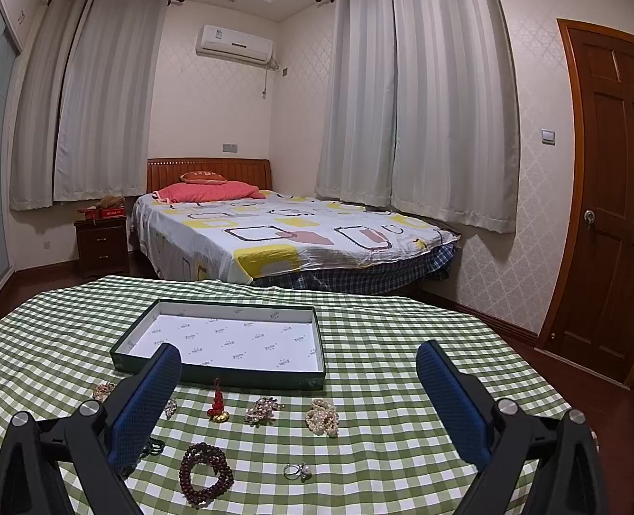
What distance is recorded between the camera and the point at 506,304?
1.503 meters

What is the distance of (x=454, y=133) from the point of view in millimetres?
1517

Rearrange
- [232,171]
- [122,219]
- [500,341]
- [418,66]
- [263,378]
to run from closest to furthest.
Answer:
[263,378]
[500,341]
[418,66]
[122,219]
[232,171]

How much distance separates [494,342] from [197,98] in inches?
120.55

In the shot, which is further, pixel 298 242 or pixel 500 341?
pixel 298 242

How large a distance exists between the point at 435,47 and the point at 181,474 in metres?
2.268

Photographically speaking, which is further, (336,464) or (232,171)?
(232,171)

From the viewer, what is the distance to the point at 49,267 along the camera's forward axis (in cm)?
177.9

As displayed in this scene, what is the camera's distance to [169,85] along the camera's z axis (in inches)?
86.98

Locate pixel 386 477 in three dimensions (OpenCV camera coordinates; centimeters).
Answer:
(8.1, 23.6, 24.1)

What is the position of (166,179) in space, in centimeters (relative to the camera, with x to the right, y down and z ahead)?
(-140.2, -74.9, 241.4)

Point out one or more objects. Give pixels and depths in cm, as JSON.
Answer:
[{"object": "pearl", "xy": [297, 471], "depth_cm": 24.8}]

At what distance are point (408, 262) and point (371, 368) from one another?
1.000 meters

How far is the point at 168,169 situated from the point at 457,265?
2558 millimetres

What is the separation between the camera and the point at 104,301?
0.559 meters

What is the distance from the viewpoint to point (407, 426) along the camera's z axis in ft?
1.050

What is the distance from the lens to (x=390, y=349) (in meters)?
0.507

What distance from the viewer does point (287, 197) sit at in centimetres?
277.7
